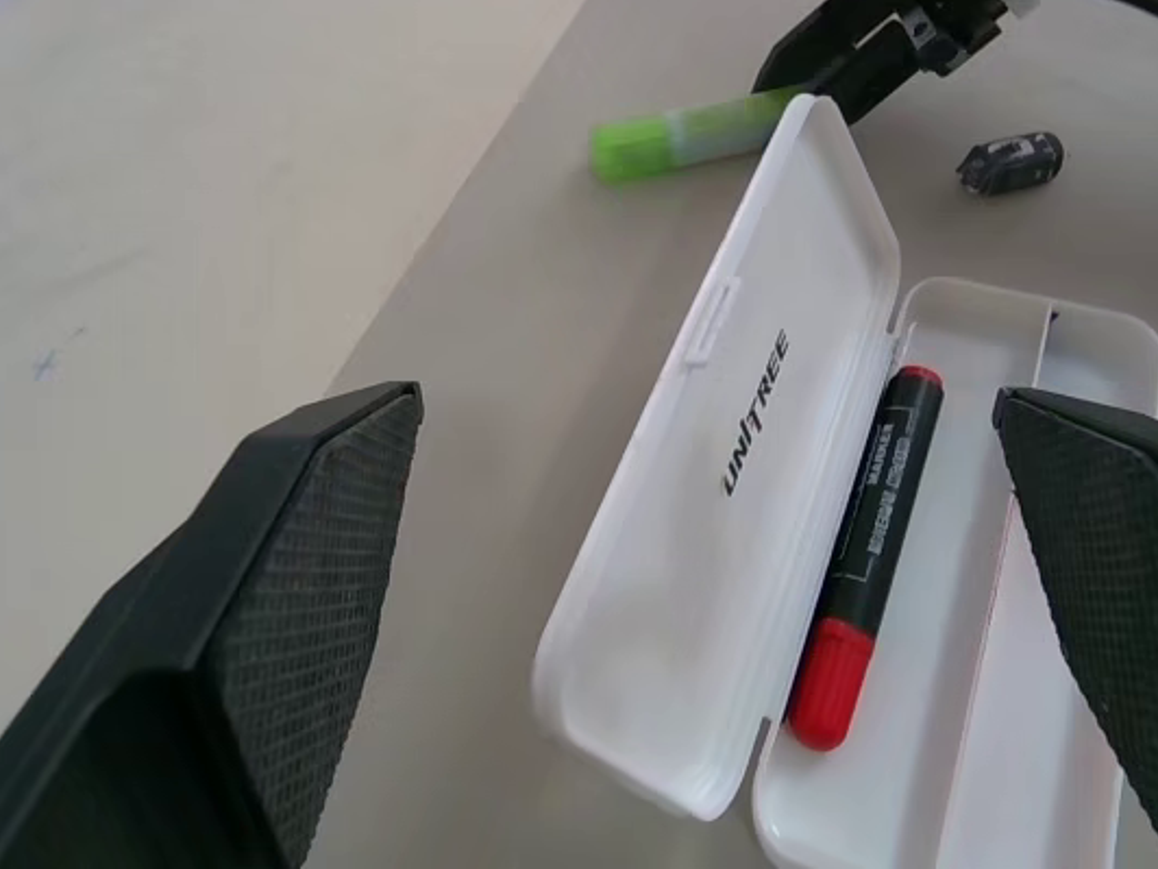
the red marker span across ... 0.7 inches
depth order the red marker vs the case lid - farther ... the red marker
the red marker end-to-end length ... 4.7 inches
